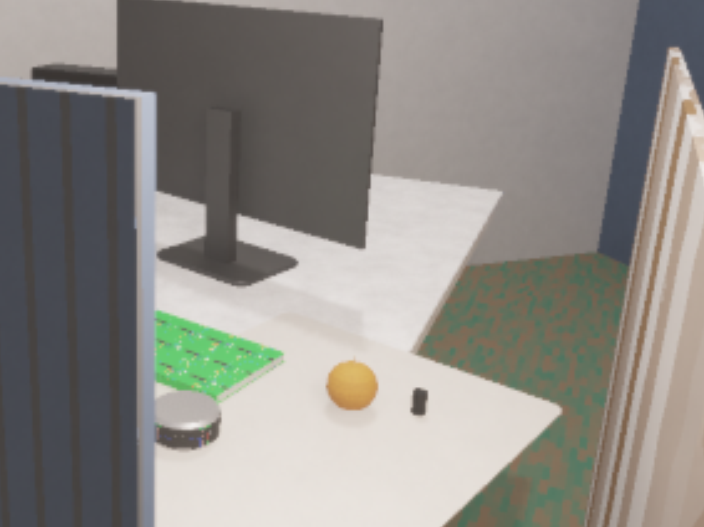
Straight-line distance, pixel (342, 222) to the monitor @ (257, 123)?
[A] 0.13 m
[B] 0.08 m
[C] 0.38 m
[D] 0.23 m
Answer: D
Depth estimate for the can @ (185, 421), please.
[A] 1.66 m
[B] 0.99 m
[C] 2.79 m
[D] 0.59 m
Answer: B
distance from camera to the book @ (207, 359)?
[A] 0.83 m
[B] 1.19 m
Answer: B
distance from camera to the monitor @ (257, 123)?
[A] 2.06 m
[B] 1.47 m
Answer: B
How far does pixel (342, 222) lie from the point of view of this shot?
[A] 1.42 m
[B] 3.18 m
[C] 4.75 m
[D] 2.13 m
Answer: A
